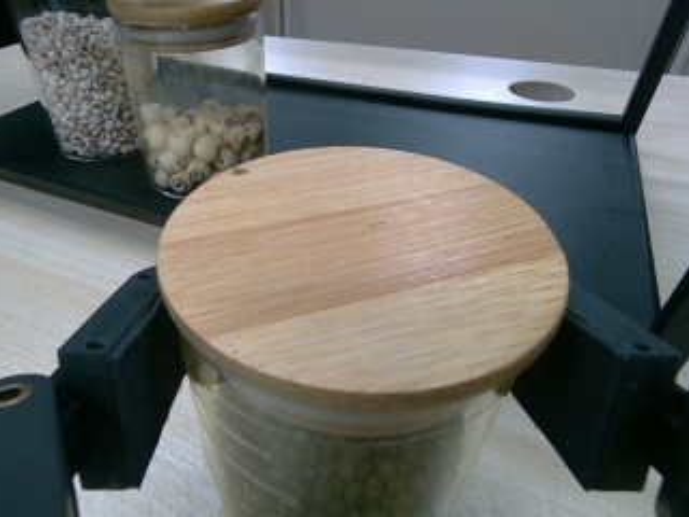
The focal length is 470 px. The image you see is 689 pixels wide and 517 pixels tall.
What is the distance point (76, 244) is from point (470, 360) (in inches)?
8.66

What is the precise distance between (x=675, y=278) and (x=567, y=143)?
0.128m

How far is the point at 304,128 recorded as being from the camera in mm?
325

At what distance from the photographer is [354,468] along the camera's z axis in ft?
0.202

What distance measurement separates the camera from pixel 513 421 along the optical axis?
0.493 ft

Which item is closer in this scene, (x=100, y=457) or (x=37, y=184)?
(x=100, y=457)

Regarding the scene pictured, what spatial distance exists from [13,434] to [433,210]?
65mm

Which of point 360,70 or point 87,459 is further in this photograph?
point 360,70

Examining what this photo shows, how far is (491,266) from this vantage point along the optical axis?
69mm

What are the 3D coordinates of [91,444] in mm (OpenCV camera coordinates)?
(-33, 25, 59)

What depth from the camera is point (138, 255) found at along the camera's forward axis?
210 millimetres

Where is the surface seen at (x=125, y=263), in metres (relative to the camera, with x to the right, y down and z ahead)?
(-0.100, 0.002, 0.206)

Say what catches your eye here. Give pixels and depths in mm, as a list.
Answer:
- wooden lid [362, 272]: 66 mm

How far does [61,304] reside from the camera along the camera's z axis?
0.186 m

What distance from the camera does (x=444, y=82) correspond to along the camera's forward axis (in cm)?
42.1

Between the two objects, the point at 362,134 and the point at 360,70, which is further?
the point at 360,70

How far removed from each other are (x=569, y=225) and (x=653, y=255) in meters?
0.036

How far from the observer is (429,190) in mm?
83
